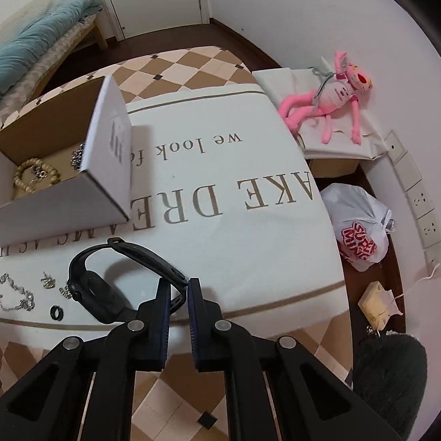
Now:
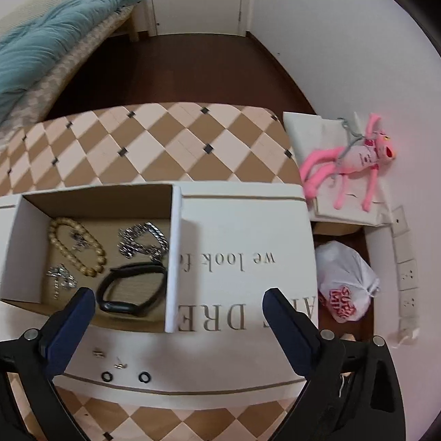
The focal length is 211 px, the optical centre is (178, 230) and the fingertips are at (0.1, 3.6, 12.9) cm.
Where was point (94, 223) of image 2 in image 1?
[52, 155]
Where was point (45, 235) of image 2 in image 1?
[11, 182]
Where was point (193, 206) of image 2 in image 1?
[143, 115]
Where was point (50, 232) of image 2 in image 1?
[15, 176]
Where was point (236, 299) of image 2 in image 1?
[201, 182]
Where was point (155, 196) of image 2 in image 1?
[91, 95]
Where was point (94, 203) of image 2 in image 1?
[46, 128]
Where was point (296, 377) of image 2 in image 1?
[332, 278]
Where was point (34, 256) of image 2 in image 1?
out of view
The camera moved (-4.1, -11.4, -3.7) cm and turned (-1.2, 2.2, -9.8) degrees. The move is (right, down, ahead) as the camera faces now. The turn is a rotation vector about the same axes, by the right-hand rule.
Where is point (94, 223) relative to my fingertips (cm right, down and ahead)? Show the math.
Match in image 1: (52, 155)
Lens distortion: too large to triangulate
Estimated depth ≈ 24.3 cm
Right of the camera ≈ -10.3 cm
Down from the camera ≈ -0.9 cm
From the fingertips = (right, down, depth) − fingertips = (-10.3, -0.9, 24.3) − (0.1, 3.6, 12.9) = (-10.4, -4.5, 11.4) cm
Between the fingers? no
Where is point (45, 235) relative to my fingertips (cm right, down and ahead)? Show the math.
Match in image 1: (11, 182)
Lens distortion: too large to triangulate
Estimated depth ≈ 23.4 cm
Right of the camera ≈ -17.2 cm
Down from the camera ≈ 0.7 cm
From the fingertips = (right, down, depth) − fingertips = (-17.2, 0.7, 23.4) − (0.1, 3.6, 12.9) = (-17.3, -2.9, 10.5) cm
Between the fingers? no
